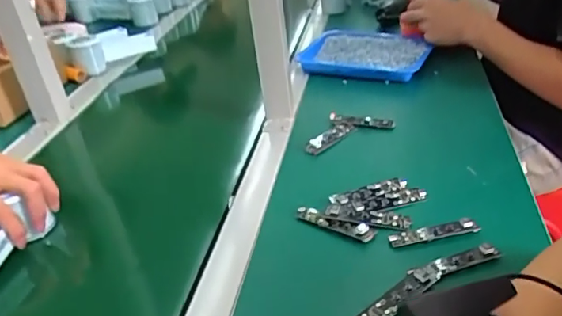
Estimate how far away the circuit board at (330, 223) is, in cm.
55.5
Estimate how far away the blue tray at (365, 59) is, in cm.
94.2
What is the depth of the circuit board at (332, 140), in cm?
71.9
